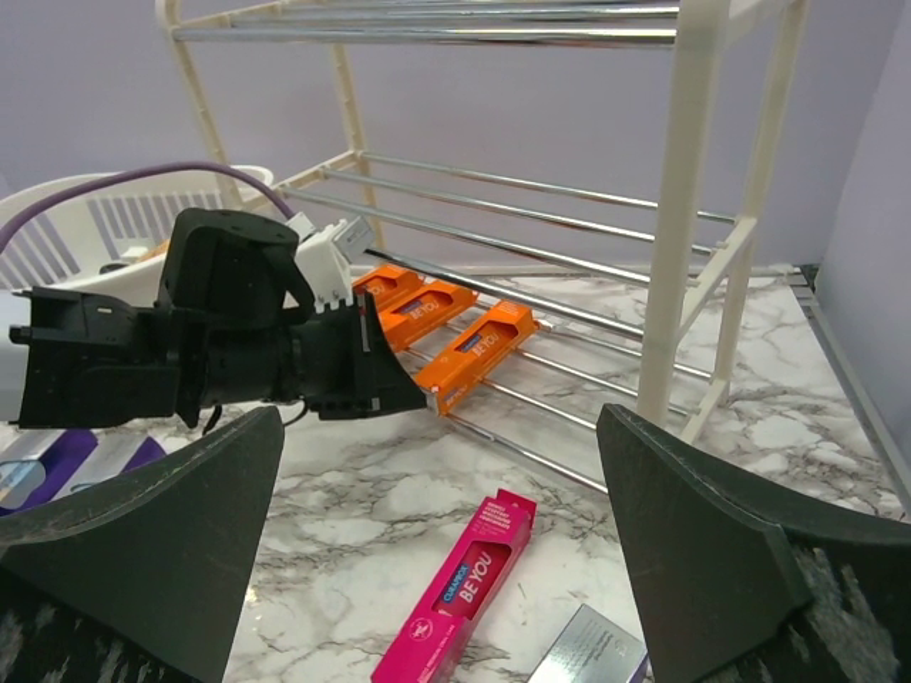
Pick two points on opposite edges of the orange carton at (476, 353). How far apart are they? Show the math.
Actual span: about 4.7 cm
Edges: (460, 336), (492, 370)
Span in the image = sqrt((492 - 460)^2 + (370 - 336)^2) = 47 px
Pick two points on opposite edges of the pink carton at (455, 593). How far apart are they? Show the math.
Actual span: about 4.1 cm
Edges: (432, 579), (483, 611)
Span in the image = sqrt((483 - 432)^2 + (611 - 579)^2) = 60 px
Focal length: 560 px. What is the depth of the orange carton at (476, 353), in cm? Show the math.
Depth = focal length * actual span / span in the image = 560 * 4.7 / 47 = 56.0 cm
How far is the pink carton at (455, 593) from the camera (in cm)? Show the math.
Depth = focal length * actual span / span in the image = 560 * 4.1 / 60 = 38.3 cm
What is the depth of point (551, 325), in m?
0.665
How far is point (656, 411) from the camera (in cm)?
35.6
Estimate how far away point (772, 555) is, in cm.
6.5
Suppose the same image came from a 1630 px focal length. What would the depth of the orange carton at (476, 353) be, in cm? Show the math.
Depth = focal length * actual span / span in the image = 1630 * 4.7 / 47 = 163.0 cm
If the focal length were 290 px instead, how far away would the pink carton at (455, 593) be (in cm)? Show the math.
Depth = focal length * actual span / span in the image = 290 * 4.1 / 60 = 19.8 cm
